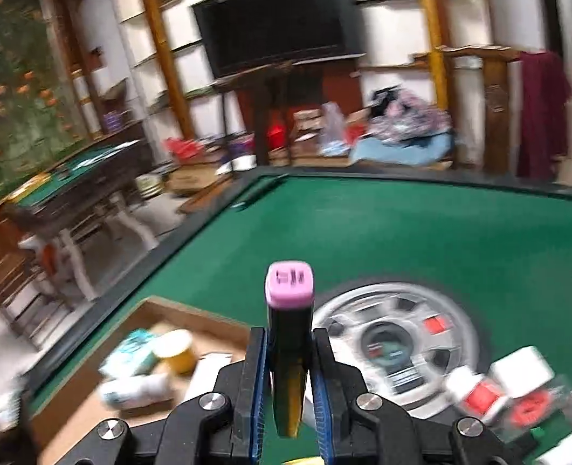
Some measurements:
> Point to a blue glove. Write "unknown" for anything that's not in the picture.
unknown
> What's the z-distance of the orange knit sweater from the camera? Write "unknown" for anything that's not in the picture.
unknown
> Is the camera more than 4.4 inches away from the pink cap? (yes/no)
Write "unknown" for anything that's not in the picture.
No
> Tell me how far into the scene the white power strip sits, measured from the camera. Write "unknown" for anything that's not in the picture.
unknown
